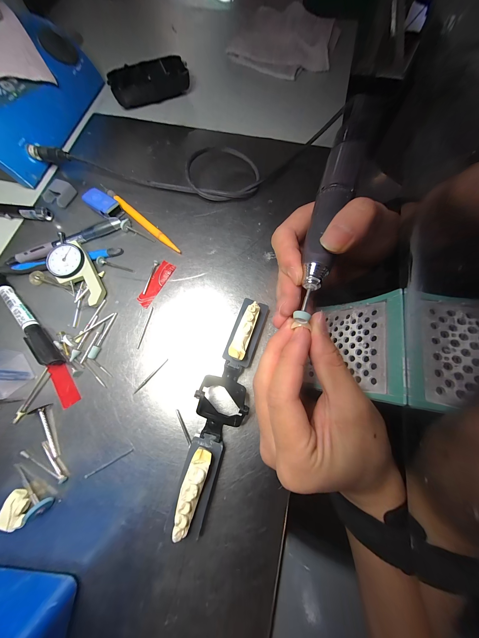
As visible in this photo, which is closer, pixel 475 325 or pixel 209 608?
pixel 475 325

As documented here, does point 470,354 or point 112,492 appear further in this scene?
point 112,492

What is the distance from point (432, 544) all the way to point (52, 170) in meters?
0.513

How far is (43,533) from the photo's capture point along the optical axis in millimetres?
159

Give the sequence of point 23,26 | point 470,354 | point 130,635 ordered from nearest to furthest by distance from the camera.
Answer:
point 470,354 < point 130,635 < point 23,26

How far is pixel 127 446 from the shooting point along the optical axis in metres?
0.175

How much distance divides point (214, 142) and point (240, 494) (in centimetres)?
39.8

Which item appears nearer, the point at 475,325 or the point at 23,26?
the point at 475,325

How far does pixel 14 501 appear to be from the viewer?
15.5 cm

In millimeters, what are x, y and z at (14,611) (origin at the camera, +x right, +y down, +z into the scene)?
(-136, 177, 122)

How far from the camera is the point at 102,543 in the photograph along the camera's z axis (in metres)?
0.158

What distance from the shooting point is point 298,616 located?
25.6cm

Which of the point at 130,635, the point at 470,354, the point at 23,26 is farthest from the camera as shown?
the point at 23,26

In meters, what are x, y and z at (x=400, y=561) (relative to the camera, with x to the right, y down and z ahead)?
(0.099, 0.149, 0.124)

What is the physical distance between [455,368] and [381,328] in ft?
0.142

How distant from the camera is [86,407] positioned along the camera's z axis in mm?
184

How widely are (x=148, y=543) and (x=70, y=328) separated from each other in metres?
0.199

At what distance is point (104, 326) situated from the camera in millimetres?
204

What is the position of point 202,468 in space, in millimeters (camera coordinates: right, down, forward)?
(-27, 110, 148)

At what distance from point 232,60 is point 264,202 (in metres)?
0.288

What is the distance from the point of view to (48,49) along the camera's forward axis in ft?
0.848

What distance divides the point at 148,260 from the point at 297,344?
19.0 cm

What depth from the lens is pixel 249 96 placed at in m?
0.341
